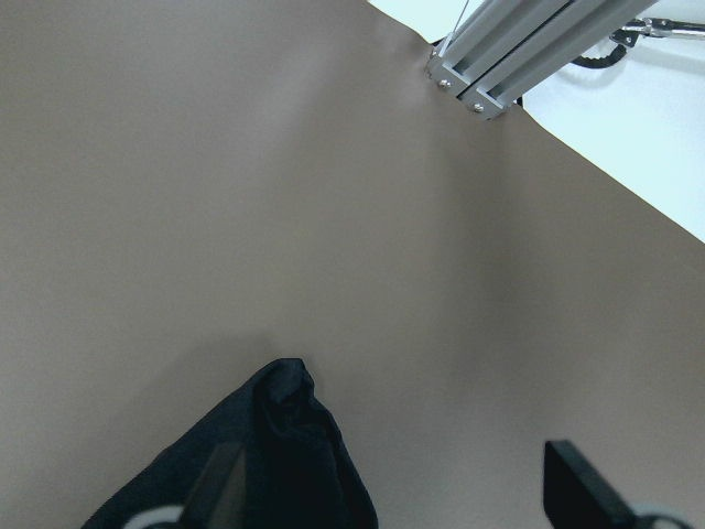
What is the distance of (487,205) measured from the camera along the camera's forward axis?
38.2 centimetres

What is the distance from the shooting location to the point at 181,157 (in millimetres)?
310

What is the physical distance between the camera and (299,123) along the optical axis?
1.135ft

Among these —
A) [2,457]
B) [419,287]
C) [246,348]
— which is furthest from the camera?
[419,287]

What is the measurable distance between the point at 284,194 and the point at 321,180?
28 mm

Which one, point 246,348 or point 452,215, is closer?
point 246,348

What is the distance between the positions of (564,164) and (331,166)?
202 mm

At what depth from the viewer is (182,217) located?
0.300 meters

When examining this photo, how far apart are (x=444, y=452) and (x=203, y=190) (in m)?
0.219

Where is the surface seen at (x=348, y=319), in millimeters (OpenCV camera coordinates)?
(-3, 32, 321)

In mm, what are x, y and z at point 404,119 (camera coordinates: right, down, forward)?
(38, -109, 378)

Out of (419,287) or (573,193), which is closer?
(419,287)

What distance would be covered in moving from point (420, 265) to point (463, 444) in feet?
0.391

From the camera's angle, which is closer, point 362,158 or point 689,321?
point 362,158

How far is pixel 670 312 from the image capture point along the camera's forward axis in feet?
1.346

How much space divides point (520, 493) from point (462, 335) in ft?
0.349

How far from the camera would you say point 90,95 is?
0.994 feet

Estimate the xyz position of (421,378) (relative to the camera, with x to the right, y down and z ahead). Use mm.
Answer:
(44, 71, 328)

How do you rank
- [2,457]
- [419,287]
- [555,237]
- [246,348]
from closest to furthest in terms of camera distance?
[2,457] < [246,348] < [419,287] < [555,237]

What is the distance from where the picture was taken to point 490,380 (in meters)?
0.345

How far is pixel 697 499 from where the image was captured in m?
0.374

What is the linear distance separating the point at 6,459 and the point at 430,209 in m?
0.283

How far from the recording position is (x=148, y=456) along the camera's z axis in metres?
0.255
